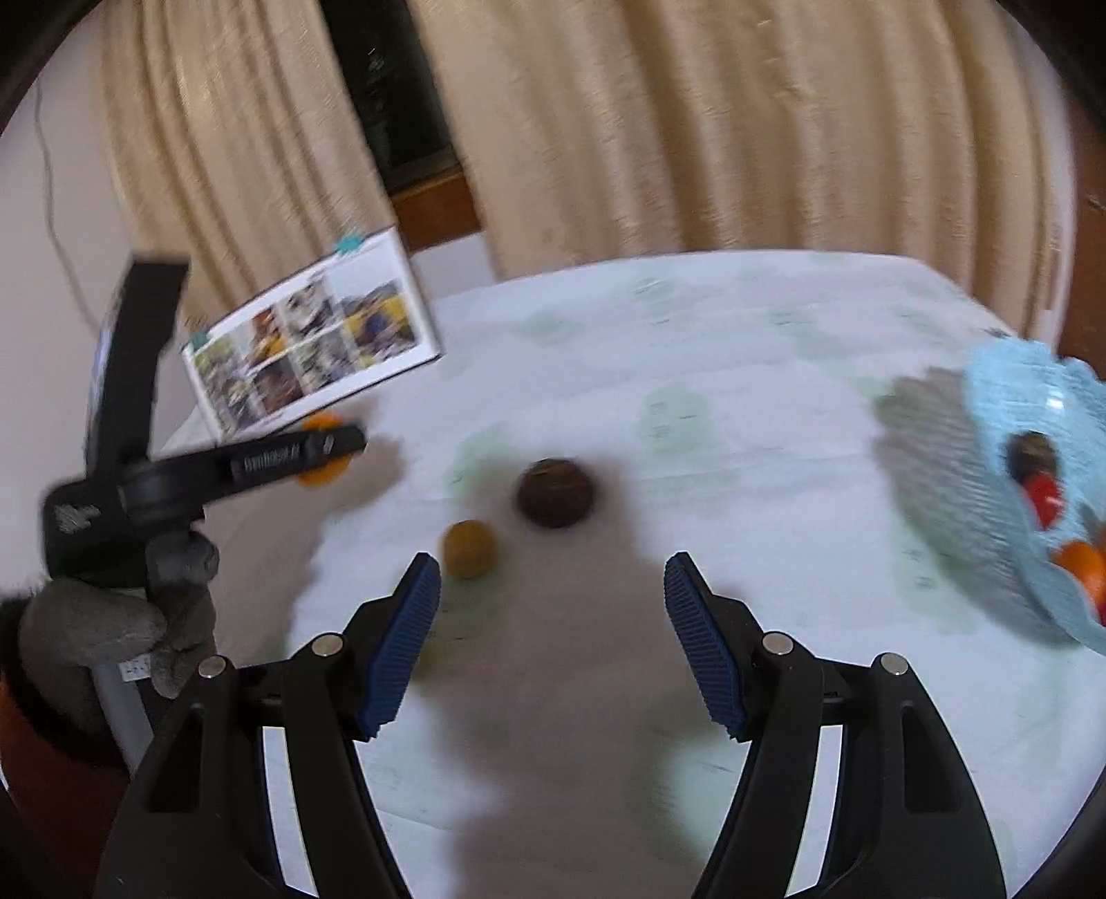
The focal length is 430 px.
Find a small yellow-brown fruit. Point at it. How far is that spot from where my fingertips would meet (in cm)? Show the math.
Where the fingertips would meet: at (551, 571), depth ≈ 12.9 cm
Small yellow-brown fruit: at (471, 548), depth ≈ 19.0 cm
Ahead = object depth - fingertip depth = 19.0 - 12.9 = 6.1 cm
Right of the fingertips ≈ -3.6 cm
Down from the fingertips ≈ 0.7 cm
Distance = sqrt(ahead^2 + right^2 + down^2) = sqrt(6.1^2 + (-3.6)^2 + 0.7^2) = 7.1 cm
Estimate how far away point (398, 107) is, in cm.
105.3
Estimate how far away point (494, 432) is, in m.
0.284
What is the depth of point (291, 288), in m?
0.353
